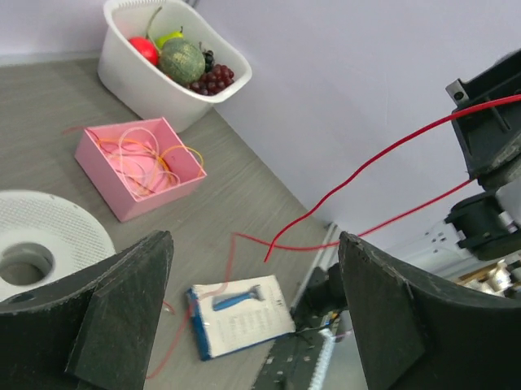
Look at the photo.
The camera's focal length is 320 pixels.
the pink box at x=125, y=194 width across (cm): 18.2
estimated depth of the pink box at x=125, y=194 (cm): 50.1
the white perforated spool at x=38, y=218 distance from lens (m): 0.397
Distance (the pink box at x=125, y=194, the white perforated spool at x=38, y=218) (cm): 12.7
